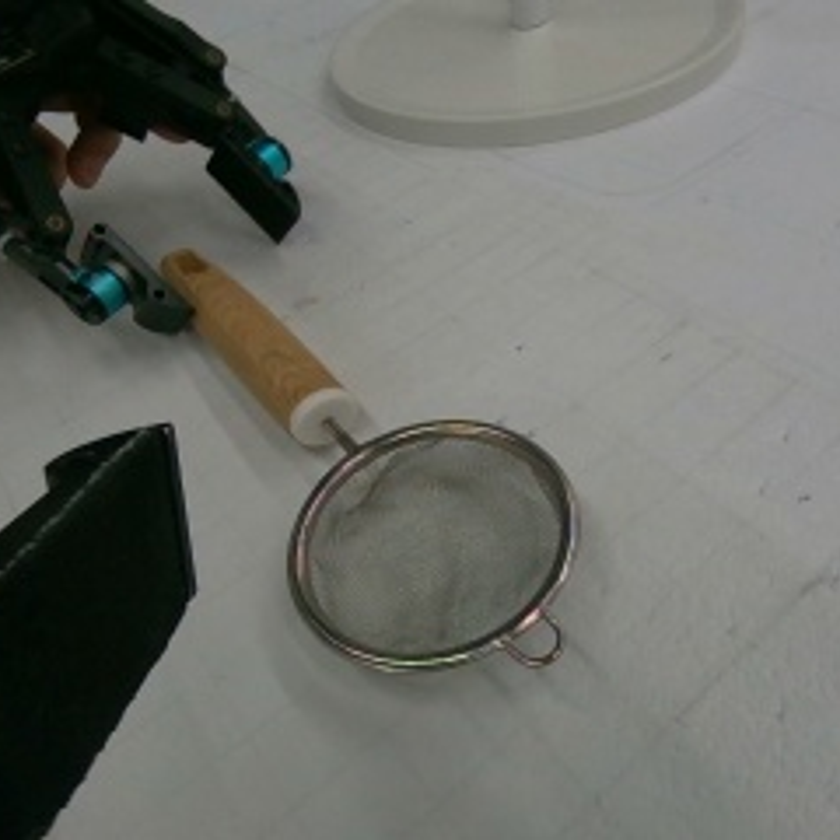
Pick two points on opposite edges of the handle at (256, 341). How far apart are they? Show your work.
Real size ≈ 2.0 cm
Opposite edges: (232, 366), (279, 319)
Size in the image = √((279 − 232)² + (366 − 319)²) = 66 px
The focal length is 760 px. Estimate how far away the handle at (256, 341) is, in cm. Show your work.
Depth = focal length × real size / size in the image = 760 × 2.0 / 66 = 23.0 cm
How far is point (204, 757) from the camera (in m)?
0.164
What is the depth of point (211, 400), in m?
0.242
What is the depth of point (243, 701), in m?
0.171
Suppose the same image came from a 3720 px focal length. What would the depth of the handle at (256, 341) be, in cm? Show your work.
Depth = focal length × real size / size in the image = 3720 × 2.0 / 66 = 112.7 cm
